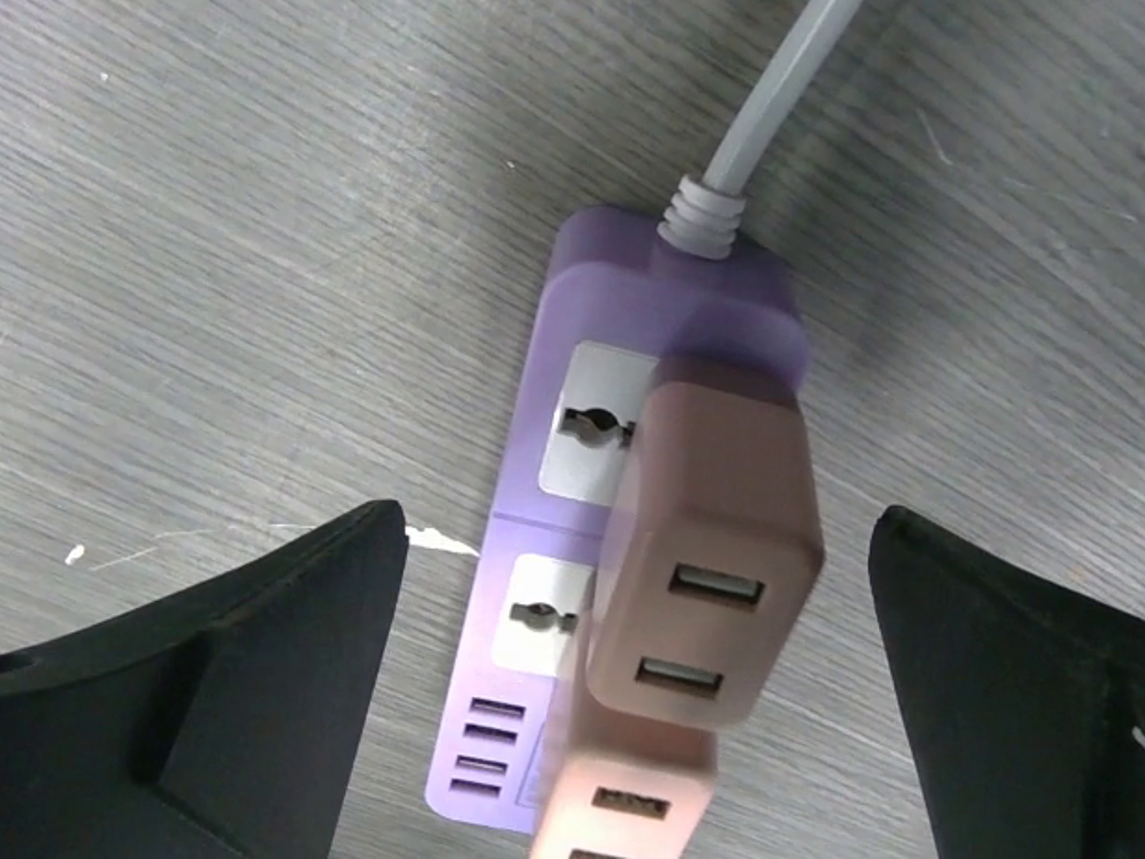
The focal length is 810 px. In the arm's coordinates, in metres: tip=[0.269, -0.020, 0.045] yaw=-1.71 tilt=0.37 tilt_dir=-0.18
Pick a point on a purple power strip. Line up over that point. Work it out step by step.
Purple power strip: at (642, 302)
Where the gripper would land: (630, 520)
Error right in the picture ≈ 0.002 m
Error up in the picture ≈ 0.041 m
Picture right, in the arm's axes = (cos(yaw), sin(yaw)) = (cos(-1.71), sin(-1.71)) = (-0.139, -0.990)
Picture up, in the arm's axes = (-sin(yaw), cos(yaw)) = (0.990, -0.139)
Move = error right × picture right + error up × picture up = 0.002 × (-0.139, -0.990) + 0.041 × (0.990, -0.139) = (0.040, -0.008) m
Target = tip + move = (0.269, -0.020) + (0.040, -0.008) = (0.309, -0.028) m
Distance to move = √(0.040² + (-0.008)²) = 0.041 m
Lined up to begin with (within 0.02 m)? 0.041 ≥ 0.02, so no
